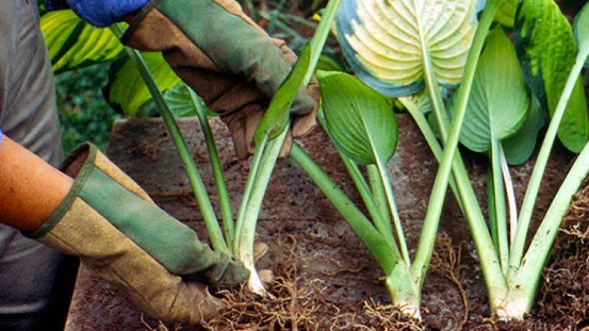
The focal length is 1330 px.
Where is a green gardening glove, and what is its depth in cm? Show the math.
Pixel: (136, 243)
Opposite edges: (64, 170), (219, 307)
Size in pixels = sqrt((219 - 64)**2 + (307 - 170)**2) = 207 px
True size ~ 19.3 cm
Depth = focal length * true size / size in pixels = 1330 * 19.3 / 207 = 124.0 cm
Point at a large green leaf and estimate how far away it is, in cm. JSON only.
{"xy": [549, 60], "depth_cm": 146.5}
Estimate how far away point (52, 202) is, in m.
1.195
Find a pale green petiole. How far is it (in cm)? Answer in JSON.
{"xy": [582, 167], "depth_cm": 142.3}
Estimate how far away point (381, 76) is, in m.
1.514
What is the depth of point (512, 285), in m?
1.377
